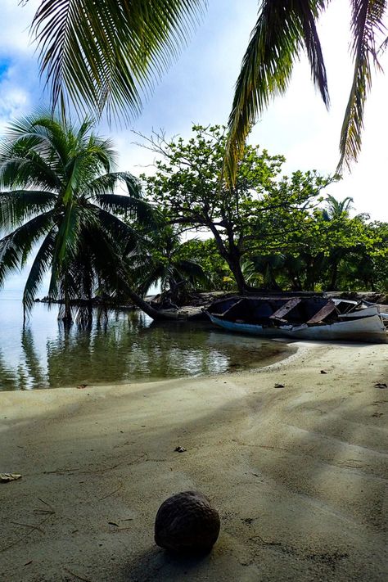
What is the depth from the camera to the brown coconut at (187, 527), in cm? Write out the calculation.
Opposite edges: (154, 524), (220, 524)
Real size across the view ~ 31.5 cm
Size in pixels = 220 - 154 = 66 px
Focal length ~ 370 px
Depth = focal length * real size / size in pixels = 370 * 31.5 / 66 = 176.6 cm
